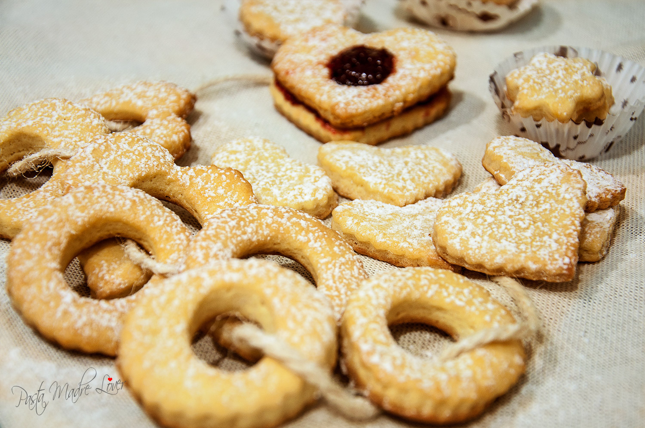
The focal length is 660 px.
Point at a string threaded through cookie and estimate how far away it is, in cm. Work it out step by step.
Pixel: (305, 372)
Edges: (236, 327), (373, 417)
Span in pixels = √((373 - 236)² + (417 - 327)²) = 164 px
Actual span ≈ 3.7 cm
Distance = focal length × actual span / span in pixels = 660 × 3.7 / 164 = 14.9 cm
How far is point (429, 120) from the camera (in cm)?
26.9
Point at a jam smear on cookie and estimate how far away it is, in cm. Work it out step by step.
Pixel: (361, 65)
Edges: (330, 69), (393, 62)
Span in pixels = √((393 - 330)² + (69 - 62)²) = 63 px
Actual span ≈ 2.5 cm
Distance = focal length × actual span / span in pixels = 660 × 2.5 / 63 = 26.2 cm
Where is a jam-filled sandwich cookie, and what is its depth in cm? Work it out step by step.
Pixel: (362, 82)
Edges: (271, 86), (451, 77)
Span in pixels = √((451 - 271)² + (86 - 77)²) = 180 px
Actual span ≈ 7.0 cm
Distance = focal length × actual span / span in pixels = 660 × 7.0 / 180 = 25.7 cm
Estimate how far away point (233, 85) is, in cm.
28.9
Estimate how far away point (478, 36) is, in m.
0.324
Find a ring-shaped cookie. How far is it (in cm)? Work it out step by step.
Pixel: (422, 374)
Edges: (345, 309), (513, 383)
Span in pixels = √((513 - 345)² + (383 - 309)²) = 184 px
Actual span ≈ 4.4 cm
Distance = focal length × actual span / span in pixels = 660 × 4.4 / 184 = 15.8 cm
